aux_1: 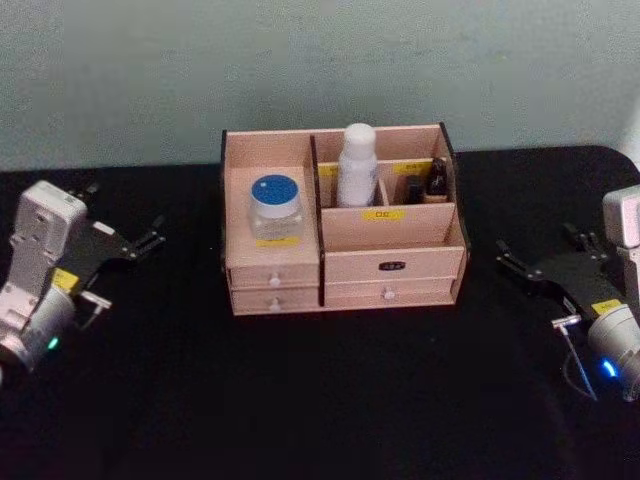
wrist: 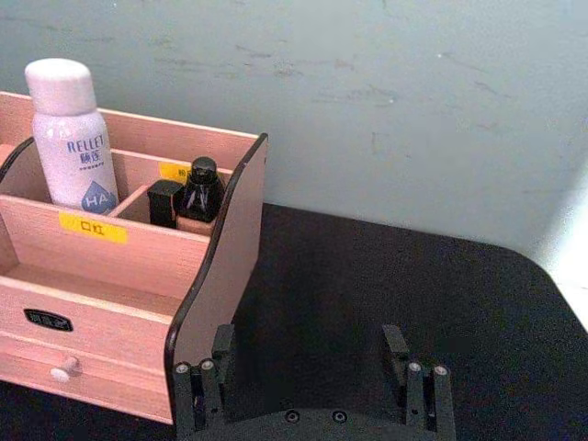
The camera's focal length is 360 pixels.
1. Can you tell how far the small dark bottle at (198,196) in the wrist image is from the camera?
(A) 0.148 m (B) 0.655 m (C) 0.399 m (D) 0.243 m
D
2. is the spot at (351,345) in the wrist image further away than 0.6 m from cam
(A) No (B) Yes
A
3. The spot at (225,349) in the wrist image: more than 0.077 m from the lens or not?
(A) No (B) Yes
B
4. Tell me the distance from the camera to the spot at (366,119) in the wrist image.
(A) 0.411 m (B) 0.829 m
A
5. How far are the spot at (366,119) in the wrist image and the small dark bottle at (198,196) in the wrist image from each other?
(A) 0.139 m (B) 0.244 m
B
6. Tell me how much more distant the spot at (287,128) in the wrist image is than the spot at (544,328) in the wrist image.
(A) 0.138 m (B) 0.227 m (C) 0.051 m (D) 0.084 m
D
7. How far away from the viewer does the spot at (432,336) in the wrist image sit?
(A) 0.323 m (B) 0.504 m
A
